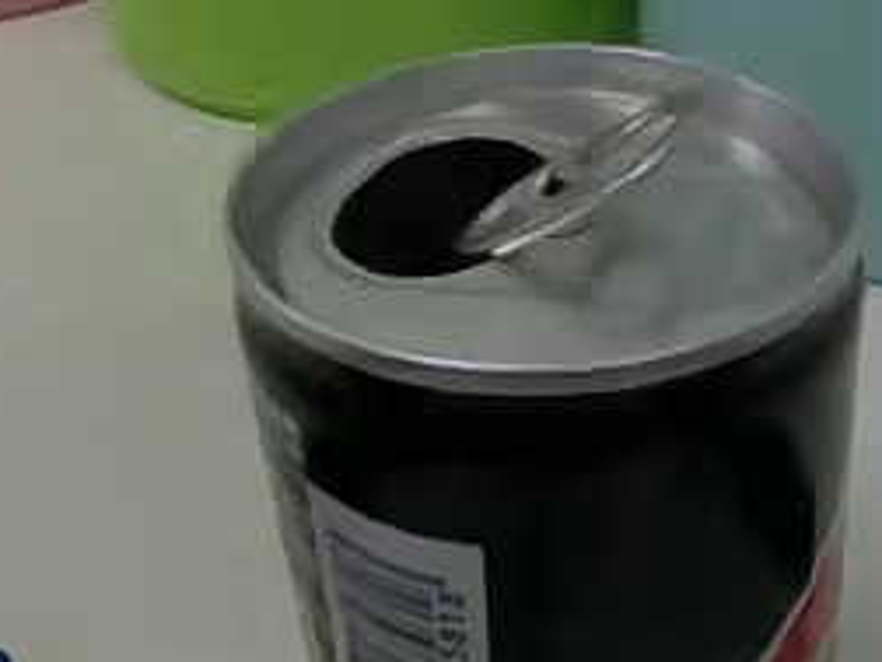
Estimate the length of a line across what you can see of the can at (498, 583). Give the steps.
Physical size ≈ 4.7 cm
Edges: (298, 605), (837, 547)
Apparent size = √((837 − 298)² + (605 − 547)²) = 542 px
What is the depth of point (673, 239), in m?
0.11
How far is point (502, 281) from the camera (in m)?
0.11
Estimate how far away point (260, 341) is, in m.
0.11
